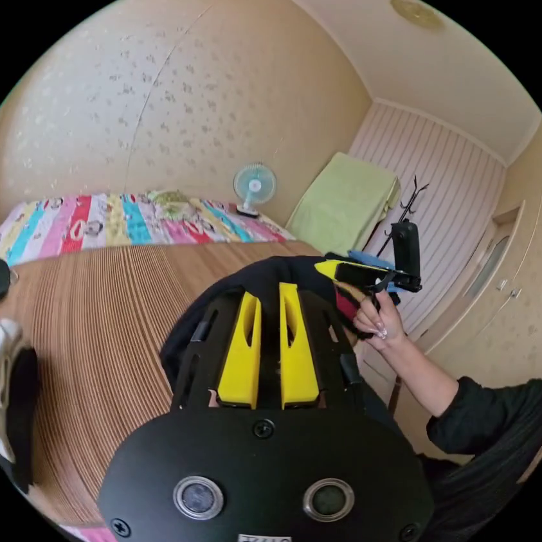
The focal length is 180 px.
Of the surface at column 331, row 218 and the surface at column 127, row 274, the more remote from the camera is the surface at column 331, row 218.
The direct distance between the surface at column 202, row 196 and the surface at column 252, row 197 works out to 0.48 metres.
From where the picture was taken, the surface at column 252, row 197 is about 1.64 metres away.
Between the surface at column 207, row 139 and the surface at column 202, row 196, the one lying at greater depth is the surface at column 202, row 196.
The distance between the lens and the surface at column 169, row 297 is 0.51 metres.
